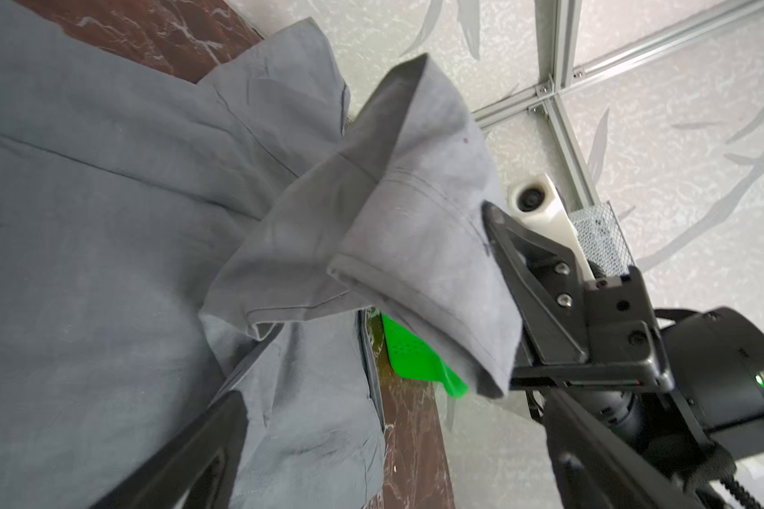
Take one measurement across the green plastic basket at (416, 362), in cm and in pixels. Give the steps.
Real span ≈ 12.7 cm
Opposite edges: (386, 340), (463, 394)
Span in the image = √((463 − 386)² + (394 − 340)²) = 94 px
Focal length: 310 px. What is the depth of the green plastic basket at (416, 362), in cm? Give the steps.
Depth = focal length × real span ÷ span in the image = 310 × 12.7 ÷ 94 = 41.9 cm
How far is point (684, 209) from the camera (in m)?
0.536
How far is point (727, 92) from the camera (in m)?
0.538
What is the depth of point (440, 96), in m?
0.158
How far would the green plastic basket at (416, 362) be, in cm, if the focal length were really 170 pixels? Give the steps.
Depth = focal length × real span ÷ span in the image = 170 × 12.7 ÷ 94 = 23.0 cm
